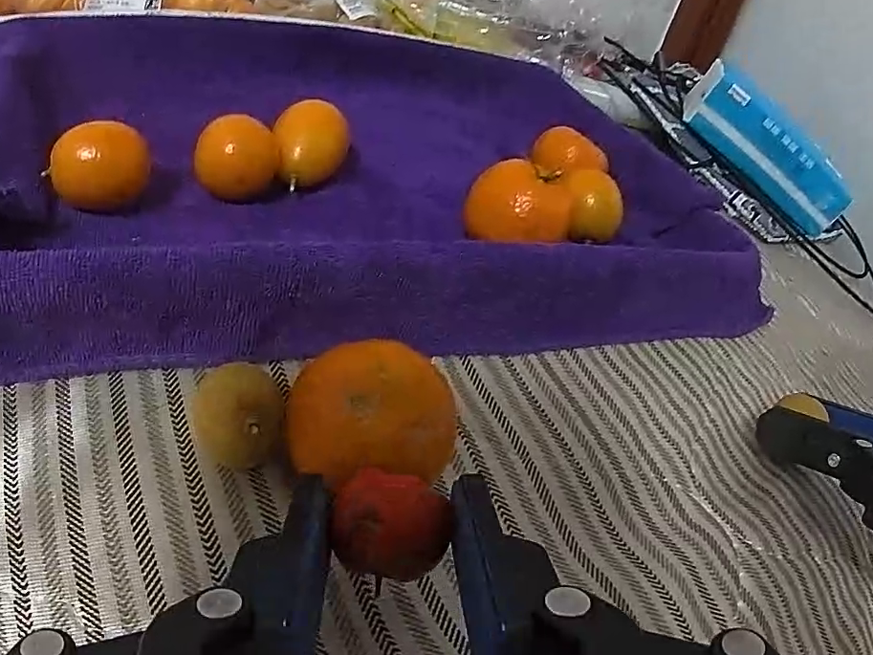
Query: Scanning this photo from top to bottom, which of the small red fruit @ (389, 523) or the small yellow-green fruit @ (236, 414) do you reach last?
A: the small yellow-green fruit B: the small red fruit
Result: B
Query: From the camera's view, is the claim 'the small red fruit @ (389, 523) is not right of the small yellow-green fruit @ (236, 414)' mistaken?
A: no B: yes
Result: B
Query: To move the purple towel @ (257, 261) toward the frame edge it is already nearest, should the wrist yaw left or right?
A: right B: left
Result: A
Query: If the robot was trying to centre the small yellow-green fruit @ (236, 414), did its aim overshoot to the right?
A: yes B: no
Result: A
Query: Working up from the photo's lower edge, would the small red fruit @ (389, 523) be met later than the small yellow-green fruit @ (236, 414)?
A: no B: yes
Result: A
